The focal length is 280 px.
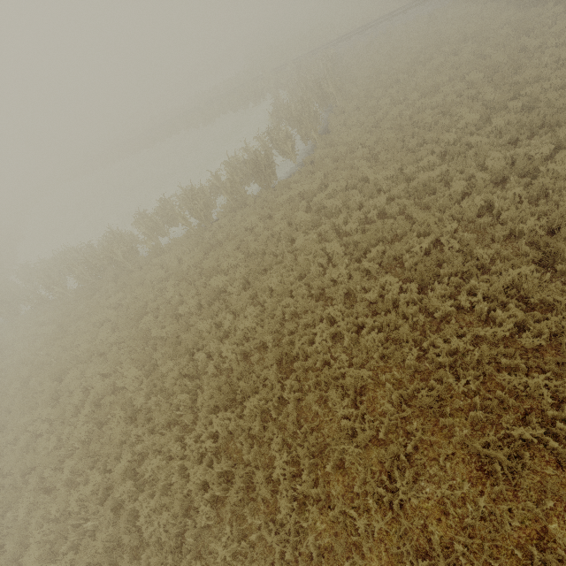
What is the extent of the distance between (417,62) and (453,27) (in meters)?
3.52

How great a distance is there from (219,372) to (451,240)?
799 centimetres

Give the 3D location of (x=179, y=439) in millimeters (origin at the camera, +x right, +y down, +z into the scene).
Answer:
(-2963, 4477, 8070)

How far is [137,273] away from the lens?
14.9m

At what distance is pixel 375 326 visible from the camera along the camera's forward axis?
763 cm

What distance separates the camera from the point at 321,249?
34.7 ft

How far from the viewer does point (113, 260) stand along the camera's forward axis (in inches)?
596

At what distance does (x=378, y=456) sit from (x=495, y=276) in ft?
17.0

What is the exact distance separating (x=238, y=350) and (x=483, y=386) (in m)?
6.34

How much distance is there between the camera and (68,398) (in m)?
10.5

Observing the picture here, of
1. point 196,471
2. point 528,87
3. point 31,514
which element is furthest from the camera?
point 528,87

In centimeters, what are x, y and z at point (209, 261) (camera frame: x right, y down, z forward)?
(-316, -93, 1212)

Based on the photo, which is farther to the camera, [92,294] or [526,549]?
[92,294]

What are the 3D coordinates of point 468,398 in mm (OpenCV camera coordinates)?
(3849, 2397, 5879)

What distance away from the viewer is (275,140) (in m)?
16.9

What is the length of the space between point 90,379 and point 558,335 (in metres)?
14.6

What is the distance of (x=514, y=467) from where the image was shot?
4.76m

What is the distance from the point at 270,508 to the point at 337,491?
1567mm

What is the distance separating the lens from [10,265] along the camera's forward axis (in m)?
28.7

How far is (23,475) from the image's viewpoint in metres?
9.71

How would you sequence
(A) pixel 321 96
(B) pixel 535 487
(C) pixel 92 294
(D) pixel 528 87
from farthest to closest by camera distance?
(A) pixel 321 96, (C) pixel 92 294, (D) pixel 528 87, (B) pixel 535 487

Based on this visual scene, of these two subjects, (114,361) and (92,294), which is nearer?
(114,361)

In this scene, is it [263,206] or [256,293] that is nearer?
[256,293]
